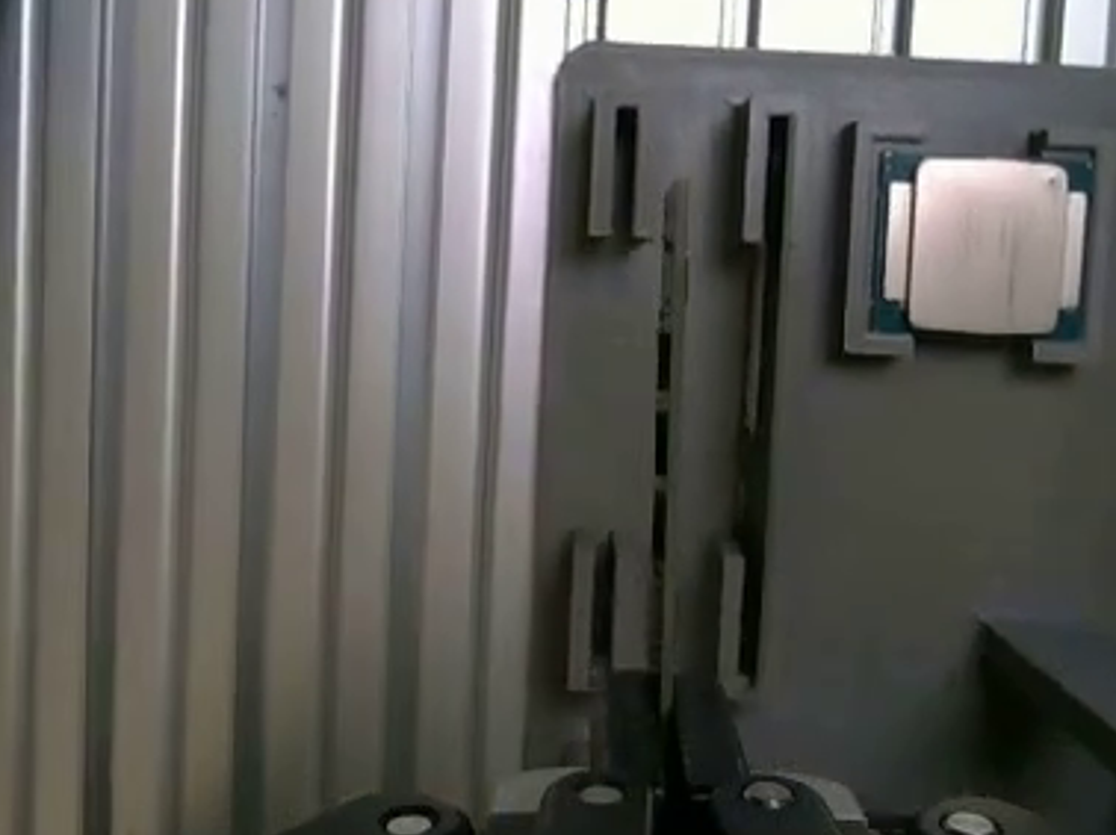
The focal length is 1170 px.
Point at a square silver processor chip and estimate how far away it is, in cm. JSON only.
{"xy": [984, 222], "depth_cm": 28.0}
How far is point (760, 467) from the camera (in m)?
0.292
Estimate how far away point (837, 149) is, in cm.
29.2
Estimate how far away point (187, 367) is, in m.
0.302
